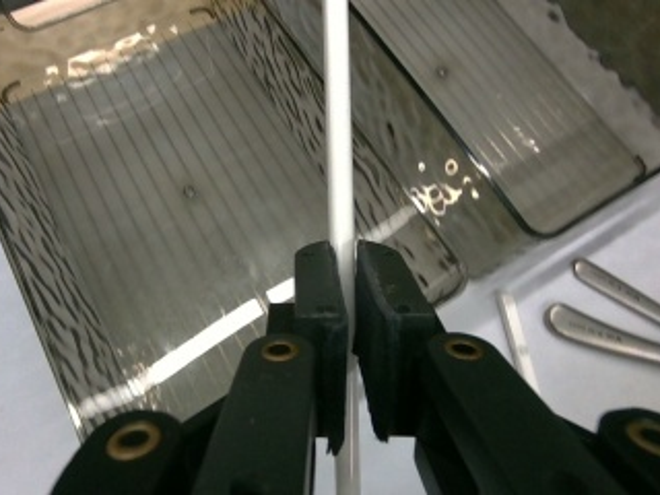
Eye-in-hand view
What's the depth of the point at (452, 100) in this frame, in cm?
30.1cm
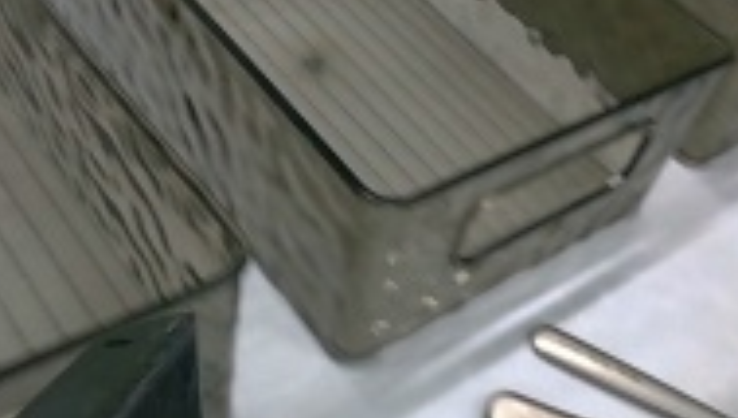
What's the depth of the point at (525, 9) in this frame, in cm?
35.7cm
